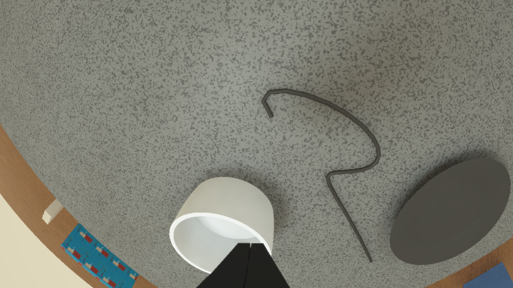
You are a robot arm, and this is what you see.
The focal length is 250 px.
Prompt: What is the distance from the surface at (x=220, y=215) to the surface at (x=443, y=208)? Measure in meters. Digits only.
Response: 0.282

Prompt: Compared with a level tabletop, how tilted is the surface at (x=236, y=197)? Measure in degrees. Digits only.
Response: 87

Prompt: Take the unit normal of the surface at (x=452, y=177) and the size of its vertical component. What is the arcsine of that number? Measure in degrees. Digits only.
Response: 74

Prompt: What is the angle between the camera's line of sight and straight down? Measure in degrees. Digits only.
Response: 30

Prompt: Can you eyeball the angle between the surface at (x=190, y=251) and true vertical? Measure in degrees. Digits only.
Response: 1

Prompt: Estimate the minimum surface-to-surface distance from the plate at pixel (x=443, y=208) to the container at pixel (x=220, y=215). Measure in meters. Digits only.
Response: 0.148

